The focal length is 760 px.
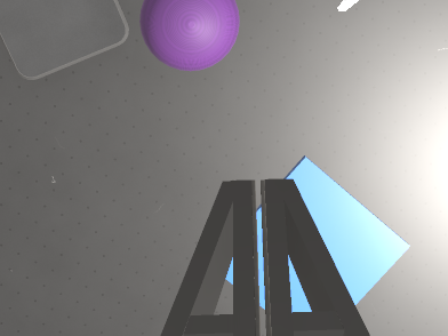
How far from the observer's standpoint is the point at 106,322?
0.506m

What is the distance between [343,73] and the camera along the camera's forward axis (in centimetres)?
47.5

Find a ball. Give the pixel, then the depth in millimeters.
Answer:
(190, 20), 404 millimeters

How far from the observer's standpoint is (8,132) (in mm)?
469

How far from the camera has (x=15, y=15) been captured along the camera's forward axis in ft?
1.456

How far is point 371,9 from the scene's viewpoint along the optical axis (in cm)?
46.6
